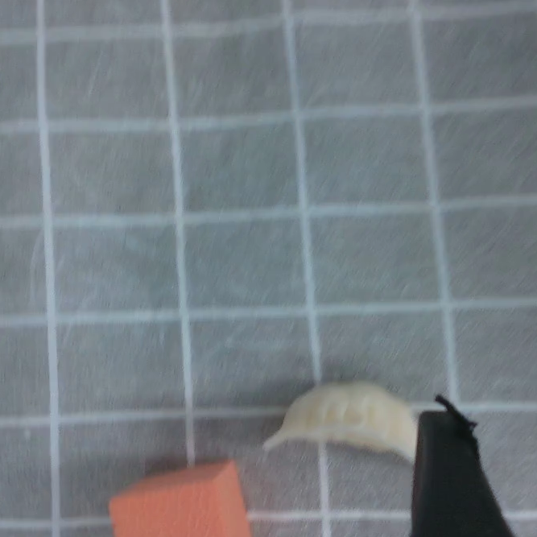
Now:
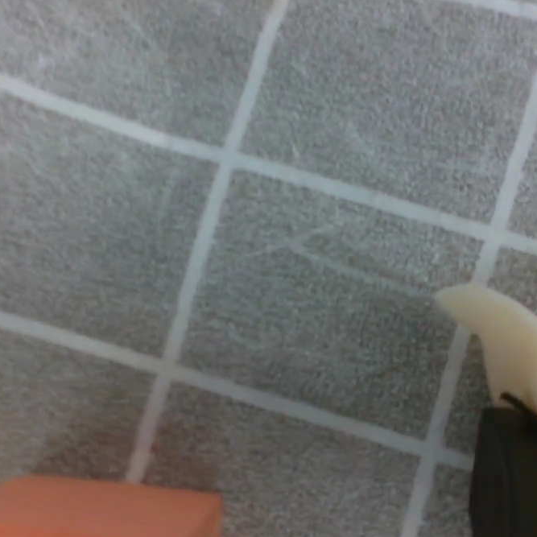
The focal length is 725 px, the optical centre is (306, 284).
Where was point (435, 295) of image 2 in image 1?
[296, 345]
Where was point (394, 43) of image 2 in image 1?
[238, 239]
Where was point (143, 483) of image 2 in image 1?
[196, 465]
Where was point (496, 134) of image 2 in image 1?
[295, 268]
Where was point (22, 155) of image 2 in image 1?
[93, 343]
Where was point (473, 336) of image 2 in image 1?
[320, 356]
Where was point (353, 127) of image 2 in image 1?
[232, 282]
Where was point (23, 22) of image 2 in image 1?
[73, 284]
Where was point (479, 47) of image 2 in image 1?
[277, 228]
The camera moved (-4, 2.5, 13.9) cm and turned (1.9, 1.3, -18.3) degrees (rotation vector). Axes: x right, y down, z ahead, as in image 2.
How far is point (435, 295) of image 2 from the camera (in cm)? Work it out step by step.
Same point in image 1: (296, 345)
Lens distortion: small
With the camera's turn undone = (296, 345) rotated by (-1.9, -1.3, 18.3) degrees = (257, 360)
Shift in x = 257 - 435 = -178 px
Pixels from centre = 257 - 306 = -49 px
Depth = (focal length * move right - pixels from centre * move ahead) / shift = (725 * (-4) - (-49) * 13.9) / (-178) = (-2900 - (-681.1)) / (-178) = -2218.9 / (-178) = 12.5 cm
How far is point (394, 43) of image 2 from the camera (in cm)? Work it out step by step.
Same point in image 1: (238, 239)
Lens distortion: small
With the camera's turn undone = (238, 239) rotated by (-1.9, -1.3, 18.3) degrees = (236, 241)
Shift in y = 241 - 43 = 198 px
Pixels from centre = 241 - 284 = -43 px
Depth = (focal length * move down - pixels from centre * move ahead) / shift = (725 * 2.5 - (-43) * 13.9) / 198 = (1812.5 - (-597.7)) / 198 = 2410.2 / 198 = 12.2 cm
